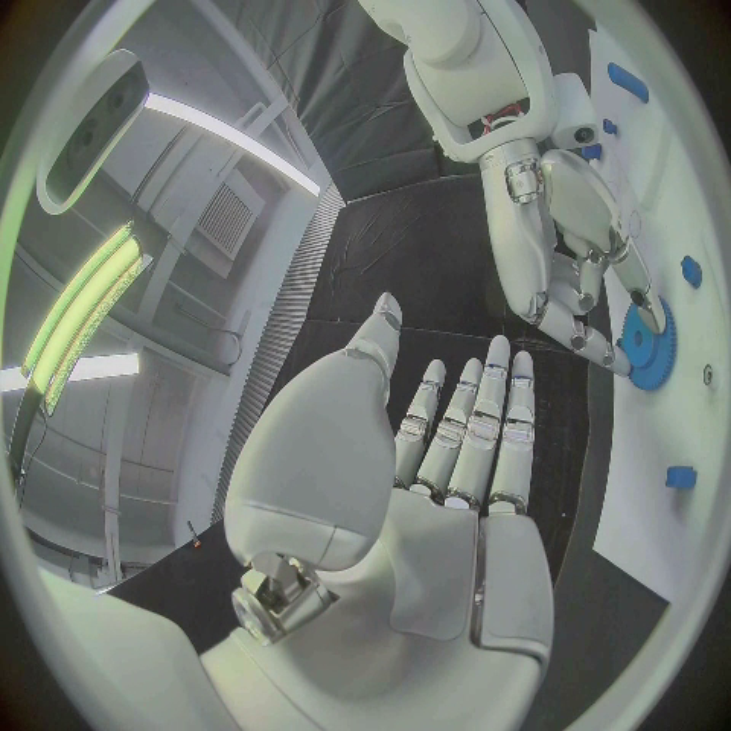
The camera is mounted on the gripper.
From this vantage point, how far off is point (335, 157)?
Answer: 40.0 inches.
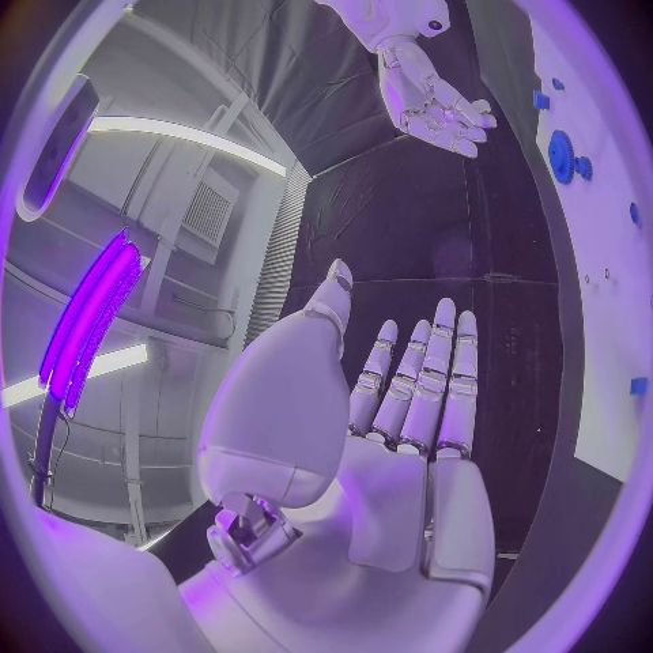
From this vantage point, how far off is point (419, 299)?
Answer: 26.3 inches.
